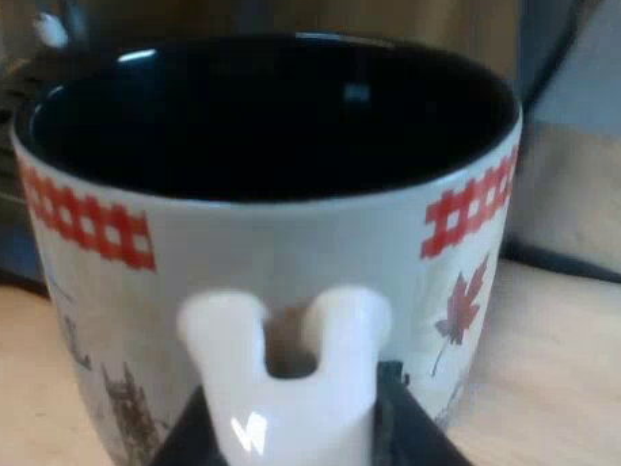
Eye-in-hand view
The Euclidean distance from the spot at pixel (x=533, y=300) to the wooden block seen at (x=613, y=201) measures 0.068m.
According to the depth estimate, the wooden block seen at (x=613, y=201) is 0.371m from the camera.
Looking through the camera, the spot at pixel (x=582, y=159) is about 0.374m away.
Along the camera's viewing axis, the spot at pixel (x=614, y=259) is 0.391m out.
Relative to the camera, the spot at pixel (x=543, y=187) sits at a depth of 0.385m.
